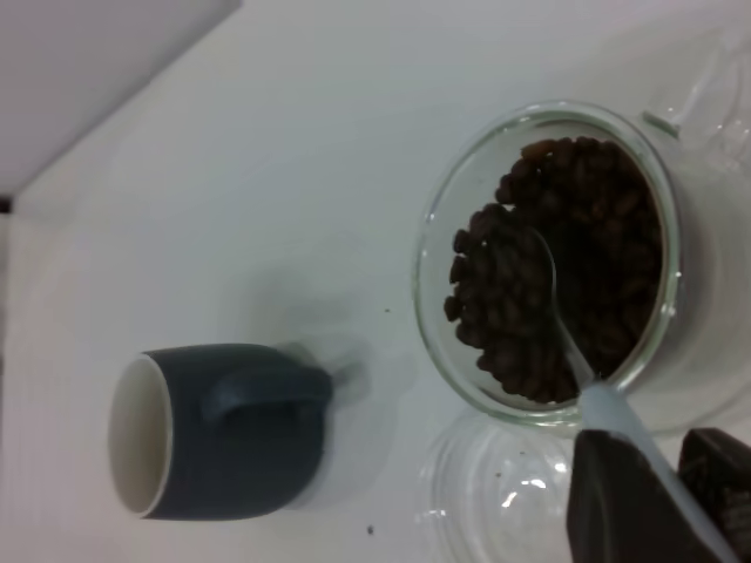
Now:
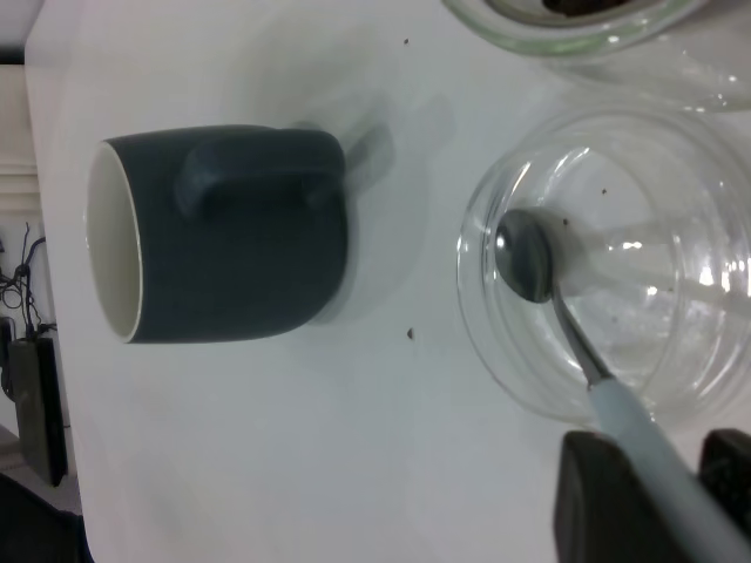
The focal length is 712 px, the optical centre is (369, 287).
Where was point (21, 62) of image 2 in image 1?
[7, 211]
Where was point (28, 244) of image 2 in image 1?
out of view
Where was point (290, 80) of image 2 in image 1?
[287, 308]
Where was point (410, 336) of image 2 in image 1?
[370, 531]
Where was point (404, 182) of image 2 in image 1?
[375, 408]
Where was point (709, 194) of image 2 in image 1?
hidden
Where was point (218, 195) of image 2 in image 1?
[237, 410]
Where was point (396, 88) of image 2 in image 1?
[375, 339]
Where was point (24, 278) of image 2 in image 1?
out of view
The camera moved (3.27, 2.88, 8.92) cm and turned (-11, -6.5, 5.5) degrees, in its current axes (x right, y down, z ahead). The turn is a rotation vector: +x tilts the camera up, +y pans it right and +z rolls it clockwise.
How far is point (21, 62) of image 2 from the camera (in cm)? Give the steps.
In image 1: (7, 211)
Lens distortion: small
Corrected for the turn = (7, 211) rotated by (11, 6.5, -5.5) degrees = (81, 107)
Parallax in x = 81 - 21 = 60 px
Pixels from centre = 81 - 369 = -288 px
Depth = (focal length * move right - pixels from centre * move ahead) / parallax = (712 * 3.27 - (-288) * 8.92) / 60 = (2328.24 - (-2568.96)) / 60 = 4897.2 / 60 = 81.6 cm
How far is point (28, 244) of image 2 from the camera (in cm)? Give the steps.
In image 1: out of view, so can't triangulate
Depth ≈ 128.2 cm
